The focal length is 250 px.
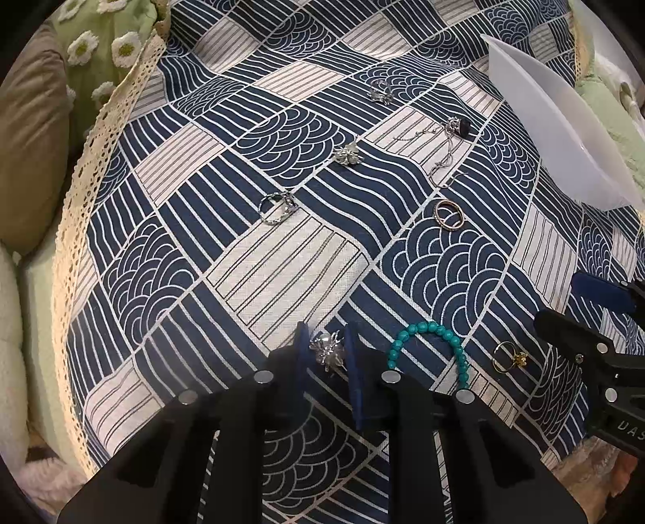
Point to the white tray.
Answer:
[564,133]

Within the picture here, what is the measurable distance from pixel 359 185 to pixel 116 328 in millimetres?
196

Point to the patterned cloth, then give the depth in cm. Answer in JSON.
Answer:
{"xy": [282, 262], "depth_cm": 13.9}

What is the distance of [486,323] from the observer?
12.5 centimetres

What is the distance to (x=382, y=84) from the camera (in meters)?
0.198

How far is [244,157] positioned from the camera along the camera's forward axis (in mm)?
166

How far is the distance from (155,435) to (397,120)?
244mm

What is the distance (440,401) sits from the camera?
0.219ft

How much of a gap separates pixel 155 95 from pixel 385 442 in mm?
377

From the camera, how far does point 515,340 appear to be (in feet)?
0.393

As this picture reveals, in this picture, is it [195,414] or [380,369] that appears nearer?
[195,414]

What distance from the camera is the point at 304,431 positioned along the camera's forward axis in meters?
0.111

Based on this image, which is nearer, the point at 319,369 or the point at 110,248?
the point at 319,369

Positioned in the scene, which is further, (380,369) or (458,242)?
(458,242)

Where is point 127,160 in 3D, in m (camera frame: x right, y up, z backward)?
(-0.196, 0.109, -0.177)

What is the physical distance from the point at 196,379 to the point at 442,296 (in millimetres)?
149

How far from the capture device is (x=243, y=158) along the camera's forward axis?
166 mm

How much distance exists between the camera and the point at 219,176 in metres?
0.161

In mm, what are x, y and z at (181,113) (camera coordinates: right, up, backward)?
(-150, 165, -197)
